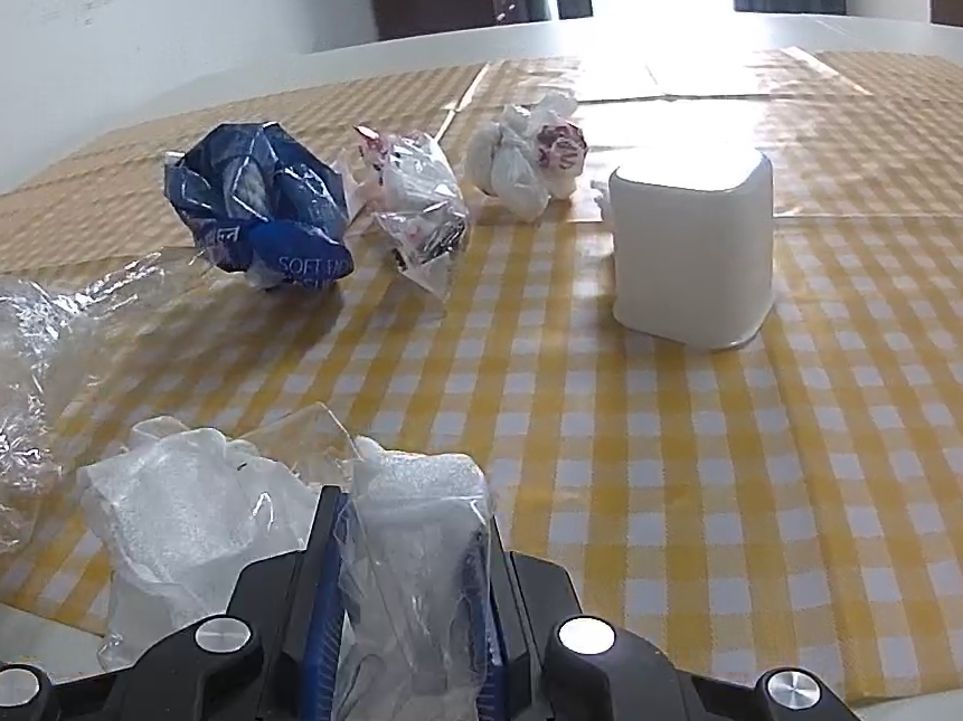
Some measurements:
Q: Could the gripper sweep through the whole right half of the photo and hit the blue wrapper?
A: no
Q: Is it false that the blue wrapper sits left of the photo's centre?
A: no
